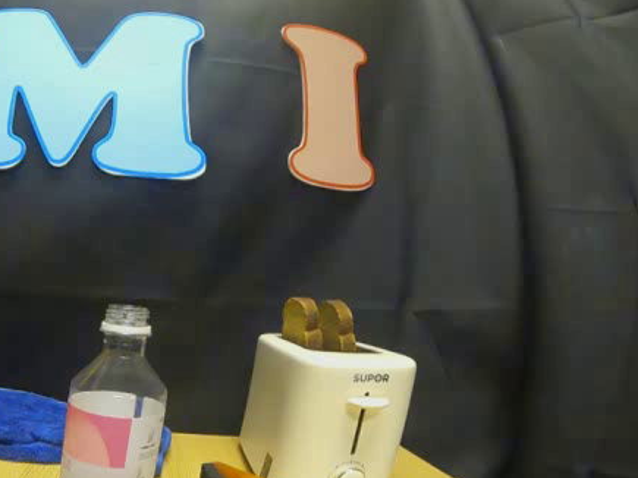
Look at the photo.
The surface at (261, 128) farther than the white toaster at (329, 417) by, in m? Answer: 0.247
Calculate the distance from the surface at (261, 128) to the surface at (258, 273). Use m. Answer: 0.217
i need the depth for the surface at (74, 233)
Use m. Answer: 0.490
